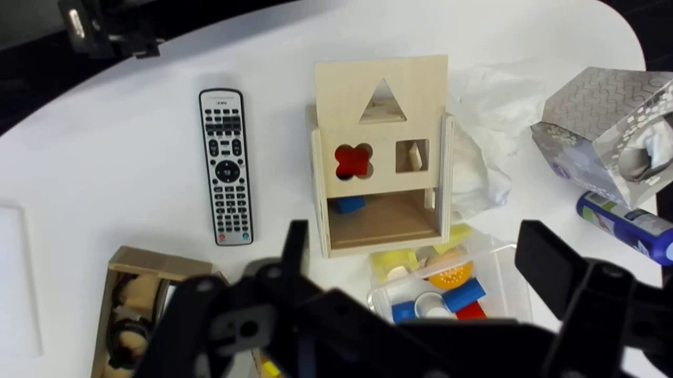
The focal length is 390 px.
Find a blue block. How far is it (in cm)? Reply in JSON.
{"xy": [459, 297], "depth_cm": 59.9}
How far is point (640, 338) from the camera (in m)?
0.113
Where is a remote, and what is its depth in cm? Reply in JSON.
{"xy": [221, 100], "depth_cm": 45.4}
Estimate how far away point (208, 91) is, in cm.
44.9
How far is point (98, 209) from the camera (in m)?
0.503
